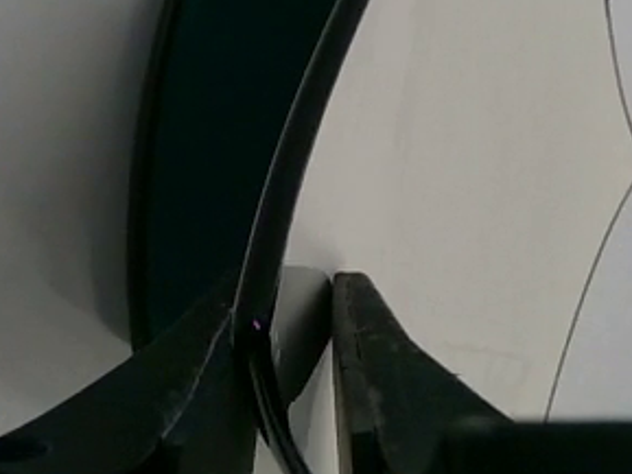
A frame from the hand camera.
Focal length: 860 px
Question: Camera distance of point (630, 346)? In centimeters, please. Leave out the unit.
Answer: 41.7

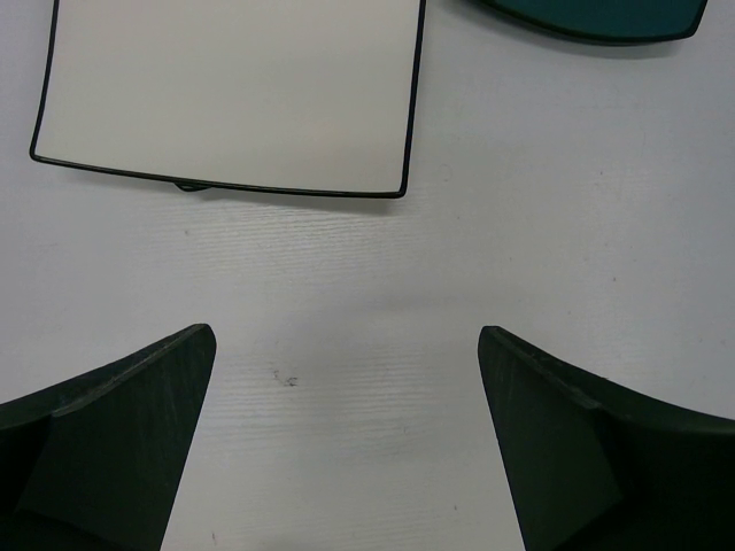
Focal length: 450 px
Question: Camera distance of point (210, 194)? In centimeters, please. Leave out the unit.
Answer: 29.3

